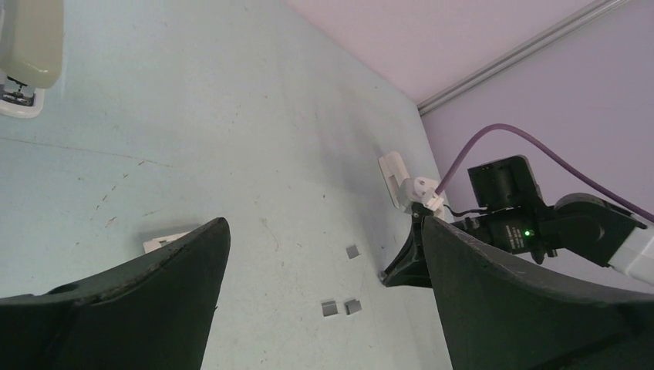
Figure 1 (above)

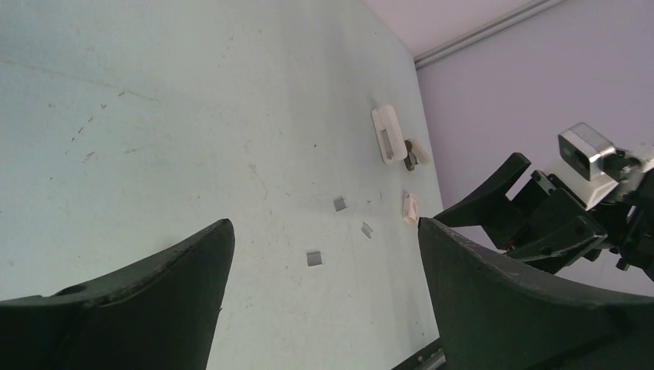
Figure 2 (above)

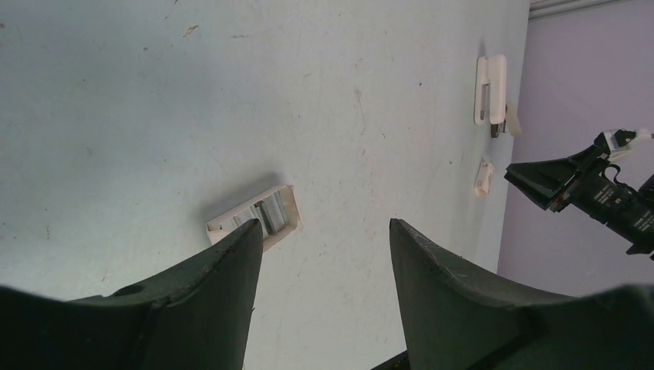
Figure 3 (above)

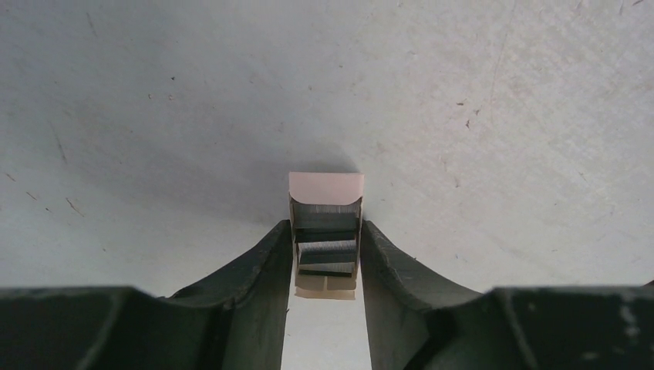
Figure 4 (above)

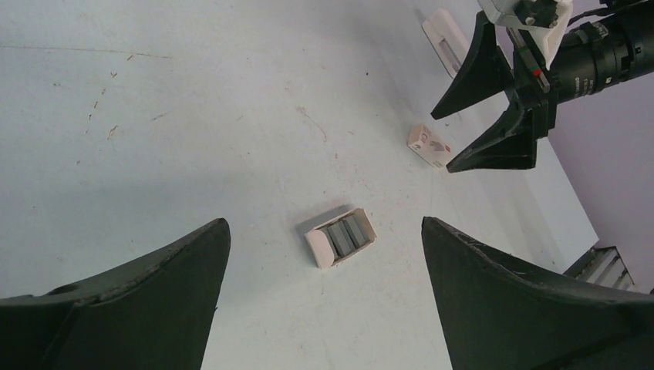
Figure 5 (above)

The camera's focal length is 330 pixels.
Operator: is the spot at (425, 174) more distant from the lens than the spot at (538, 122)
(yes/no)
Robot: yes
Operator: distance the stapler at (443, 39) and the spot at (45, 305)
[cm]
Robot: 56.1 centimetres
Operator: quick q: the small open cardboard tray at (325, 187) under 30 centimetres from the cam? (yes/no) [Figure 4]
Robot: yes
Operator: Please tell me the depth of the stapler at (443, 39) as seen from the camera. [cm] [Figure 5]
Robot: 50.6 centimetres
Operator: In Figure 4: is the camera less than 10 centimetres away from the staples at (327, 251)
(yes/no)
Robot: no
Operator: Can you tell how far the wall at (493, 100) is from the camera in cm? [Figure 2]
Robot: 82.4 centimetres
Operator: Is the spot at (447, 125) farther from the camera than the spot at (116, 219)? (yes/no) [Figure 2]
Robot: yes
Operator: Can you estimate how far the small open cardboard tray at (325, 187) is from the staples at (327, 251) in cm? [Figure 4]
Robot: 3.0 centimetres
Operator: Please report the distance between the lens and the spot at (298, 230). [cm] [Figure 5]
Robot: 25.4 centimetres
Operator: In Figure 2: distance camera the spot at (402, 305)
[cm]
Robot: 55.0 centimetres
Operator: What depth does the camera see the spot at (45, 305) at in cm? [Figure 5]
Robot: 5.3 centimetres
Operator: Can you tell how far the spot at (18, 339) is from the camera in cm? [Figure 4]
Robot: 3.0 centimetres
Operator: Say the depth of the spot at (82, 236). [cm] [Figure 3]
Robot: 14.5 centimetres
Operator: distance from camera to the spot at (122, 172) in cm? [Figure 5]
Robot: 19.8 centimetres
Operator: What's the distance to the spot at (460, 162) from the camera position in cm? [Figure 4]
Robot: 13.1 centimetres
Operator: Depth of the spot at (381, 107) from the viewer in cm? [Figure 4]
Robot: 12.3 centimetres
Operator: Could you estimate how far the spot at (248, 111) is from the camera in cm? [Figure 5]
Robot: 26.9 centimetres
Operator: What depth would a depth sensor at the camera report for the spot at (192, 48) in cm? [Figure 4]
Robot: 11.7 centimetres
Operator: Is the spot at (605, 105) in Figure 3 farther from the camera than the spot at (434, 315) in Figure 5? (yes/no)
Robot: yes
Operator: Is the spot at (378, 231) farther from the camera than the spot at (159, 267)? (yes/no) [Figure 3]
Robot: yes
